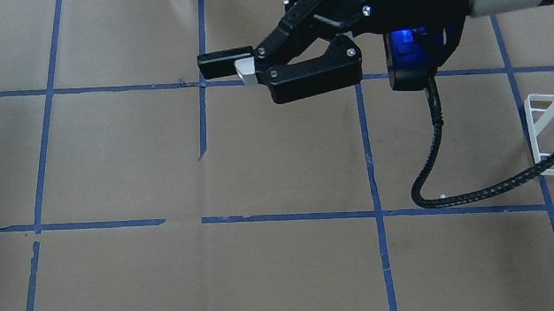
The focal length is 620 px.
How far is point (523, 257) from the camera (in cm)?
83.3
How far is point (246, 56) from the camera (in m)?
0.40
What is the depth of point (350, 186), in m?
0.89
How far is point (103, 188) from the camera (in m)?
0.91
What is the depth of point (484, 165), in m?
0.90
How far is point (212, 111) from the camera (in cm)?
95.8
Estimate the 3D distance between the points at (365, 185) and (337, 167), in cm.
4.8
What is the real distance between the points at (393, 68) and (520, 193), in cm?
53.2
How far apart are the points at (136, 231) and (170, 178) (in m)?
0.10
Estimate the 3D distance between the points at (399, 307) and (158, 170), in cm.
38.9
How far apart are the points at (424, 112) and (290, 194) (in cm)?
25.2
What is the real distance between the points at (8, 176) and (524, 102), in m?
0.79
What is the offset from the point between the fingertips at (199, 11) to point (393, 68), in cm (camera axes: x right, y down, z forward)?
14.2, 3.5, 2.1
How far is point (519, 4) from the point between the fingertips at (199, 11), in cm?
20.3
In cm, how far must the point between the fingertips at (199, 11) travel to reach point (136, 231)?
48.2
